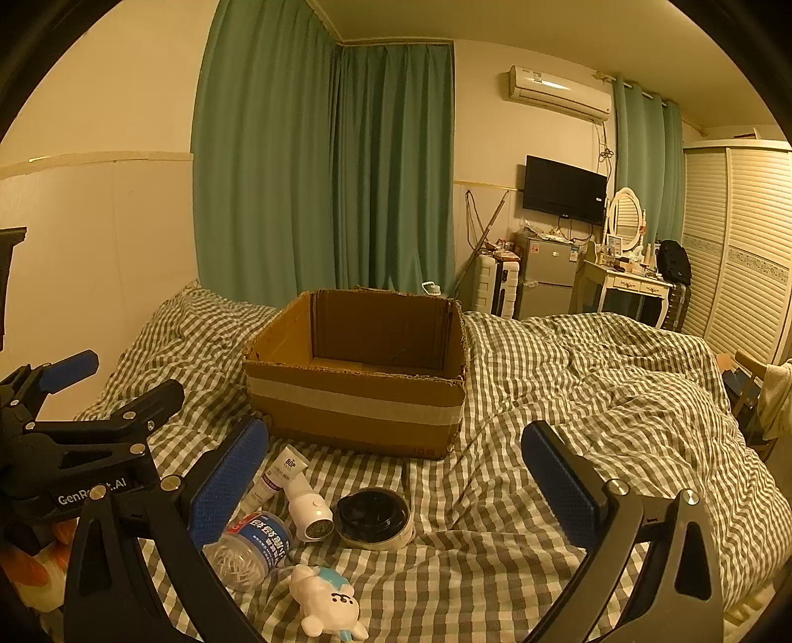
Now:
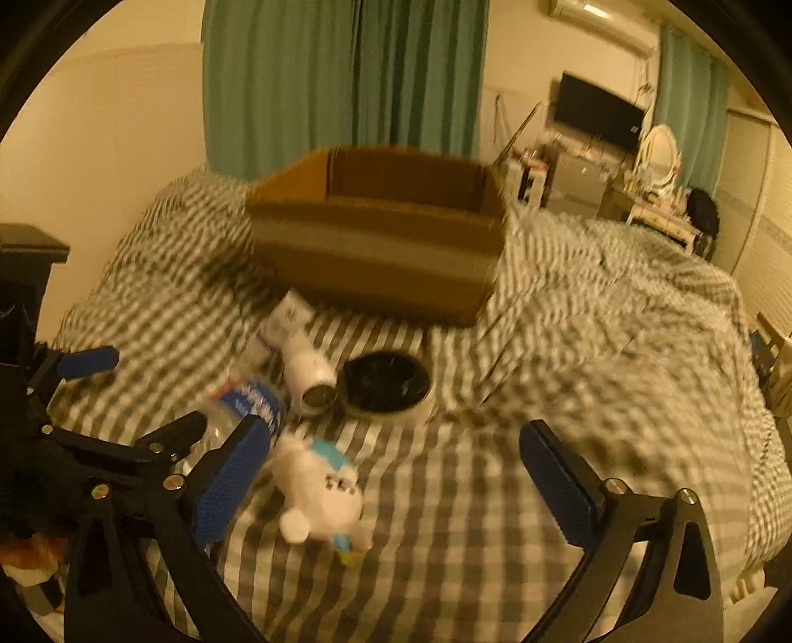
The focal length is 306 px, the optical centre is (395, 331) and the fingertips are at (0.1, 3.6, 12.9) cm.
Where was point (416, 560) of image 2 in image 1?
out of view
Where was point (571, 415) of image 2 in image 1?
[521, 535]
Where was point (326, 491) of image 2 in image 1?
[332, 603]
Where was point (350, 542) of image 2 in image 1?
[352, 635]
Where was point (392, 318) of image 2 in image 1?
[375, 455]
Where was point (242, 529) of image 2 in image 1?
[270, 628]
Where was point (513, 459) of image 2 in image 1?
[471, 574]
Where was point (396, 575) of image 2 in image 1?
out of view
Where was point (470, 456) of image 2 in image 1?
[438, 573]
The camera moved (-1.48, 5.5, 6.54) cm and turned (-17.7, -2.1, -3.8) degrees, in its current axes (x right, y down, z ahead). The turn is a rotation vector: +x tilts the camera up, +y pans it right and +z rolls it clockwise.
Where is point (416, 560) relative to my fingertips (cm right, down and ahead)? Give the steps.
In image 1: out of view, so can't triangulate
Depth ≈ 12.1 cm
Right of the camera ≈ 1.0 cm
Down from the camera ≈ 11.4 cm
From the fingertips = (right, down, depth) - fingertips = (1.0, 11.4, 12.1) - (0.1, 3.6, 12.9) = (0.9, 7.8, -0.8) cm
Is that point where the fingertips would close? no
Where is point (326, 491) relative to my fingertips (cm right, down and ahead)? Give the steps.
In image 1: (332, 603)
Lens distortion: too large to triangulate
Depth ≈ 13.1 cm
Right of the camera ≈ -3.4 cm
Down from the camera ≈ 7.7 cm
From the fingertips = (right, down, depth) - fingertips = (-3.4, 7.7, 13.1) - (0.1, 3.6, 12.9) = (-3.5, 4.1, 0.2) cm
Is that point where the fingertips would close? no
